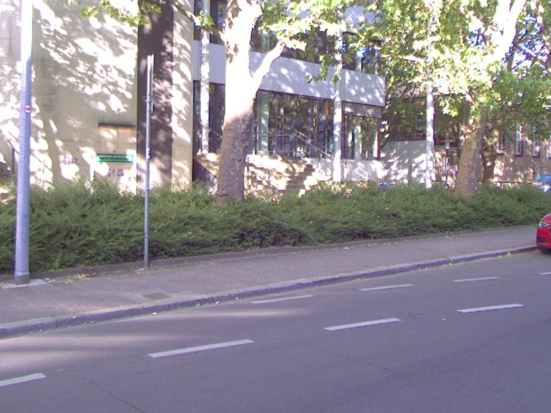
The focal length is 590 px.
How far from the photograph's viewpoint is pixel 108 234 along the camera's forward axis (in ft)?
30.1

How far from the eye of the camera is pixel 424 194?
55.3ft

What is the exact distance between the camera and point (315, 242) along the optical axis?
1220 cm

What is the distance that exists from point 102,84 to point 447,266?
37.0ft

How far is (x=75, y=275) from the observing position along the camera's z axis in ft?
27.5

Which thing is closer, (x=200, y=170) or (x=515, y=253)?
(x=515, y=253)

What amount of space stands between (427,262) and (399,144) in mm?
34879

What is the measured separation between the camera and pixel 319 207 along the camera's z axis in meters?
13.6

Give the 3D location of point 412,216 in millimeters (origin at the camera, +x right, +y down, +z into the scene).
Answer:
(3279, 221, 14683)

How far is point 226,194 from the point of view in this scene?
37.6 feet

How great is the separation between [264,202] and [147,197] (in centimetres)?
227

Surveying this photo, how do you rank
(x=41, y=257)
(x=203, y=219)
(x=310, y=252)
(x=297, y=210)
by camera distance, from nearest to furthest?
(x=41, y=257)
(x=203, y=219)
(x=310, y=252)
(x=297, y=210)

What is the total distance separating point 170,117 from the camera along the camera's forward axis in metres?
19.0

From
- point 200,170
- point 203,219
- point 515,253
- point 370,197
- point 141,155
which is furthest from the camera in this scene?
point 200,170

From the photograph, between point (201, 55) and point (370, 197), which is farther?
point (201, 55)

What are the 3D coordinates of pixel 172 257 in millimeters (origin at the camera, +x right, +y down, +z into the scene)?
(-1705, 807, 9703)

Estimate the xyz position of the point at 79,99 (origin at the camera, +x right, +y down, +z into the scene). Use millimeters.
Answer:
(-5703, -2992, 16814)

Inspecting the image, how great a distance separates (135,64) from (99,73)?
129 cm

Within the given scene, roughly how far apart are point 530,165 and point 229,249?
5020 cm

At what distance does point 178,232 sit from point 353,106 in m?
24.7

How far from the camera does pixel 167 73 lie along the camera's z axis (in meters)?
18.9

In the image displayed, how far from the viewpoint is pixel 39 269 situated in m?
8.19
